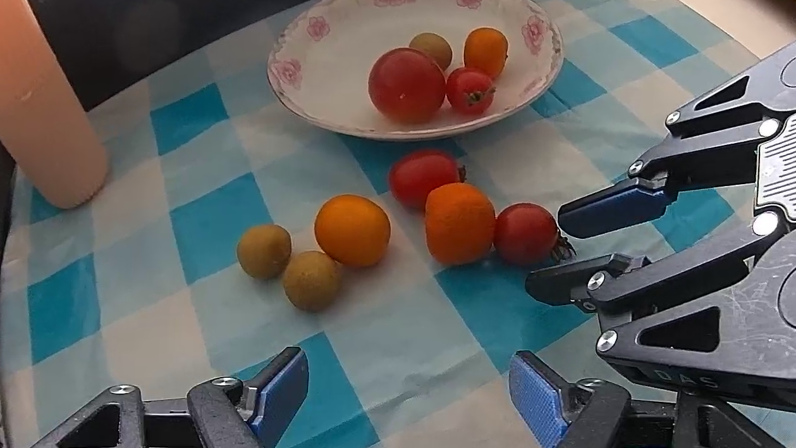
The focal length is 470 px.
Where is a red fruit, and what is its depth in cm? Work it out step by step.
Position in the image: (414, 175)
Edge pixels: (395, 197), (451, 155)
Apparent size = sqrt((451 - 395)^2 + (197 - 155)^2) = 70 px
Actual size: about 3.4 cm
Distance from the camera = focal length * actual size / apparent size = 470 * 3.4 / 70 = 22.8 cm
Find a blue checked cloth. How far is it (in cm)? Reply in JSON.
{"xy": [129, 286], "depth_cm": 22.7}
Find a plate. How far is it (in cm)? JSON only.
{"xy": [323, 58], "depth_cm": 30.3}
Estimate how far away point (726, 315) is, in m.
0.094
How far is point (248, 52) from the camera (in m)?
0.338
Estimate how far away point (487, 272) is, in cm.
22.0
